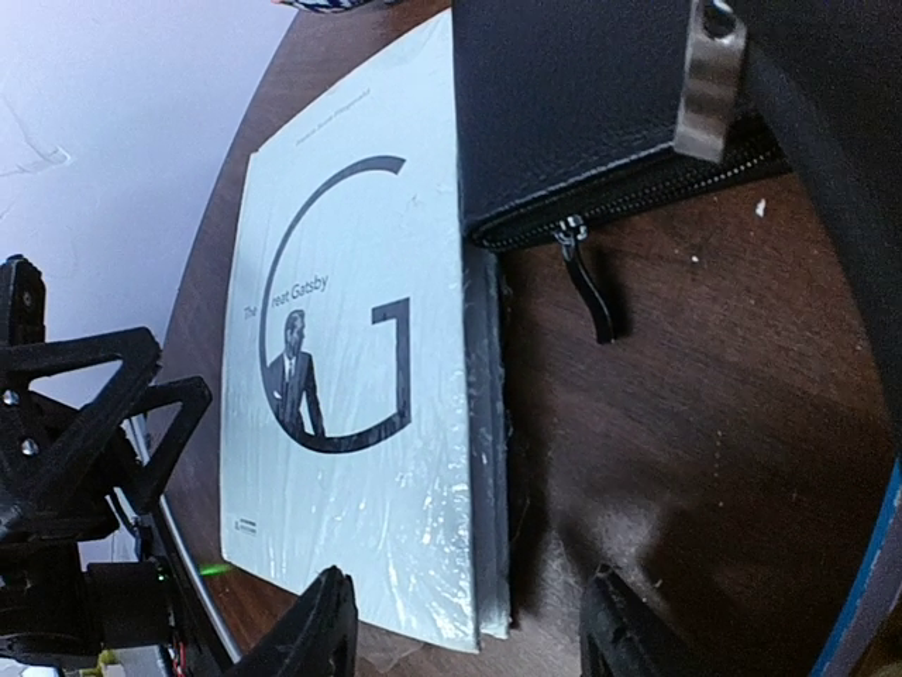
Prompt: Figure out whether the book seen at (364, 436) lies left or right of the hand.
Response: left

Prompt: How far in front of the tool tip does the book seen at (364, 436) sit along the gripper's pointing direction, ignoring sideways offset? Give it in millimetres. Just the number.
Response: 55

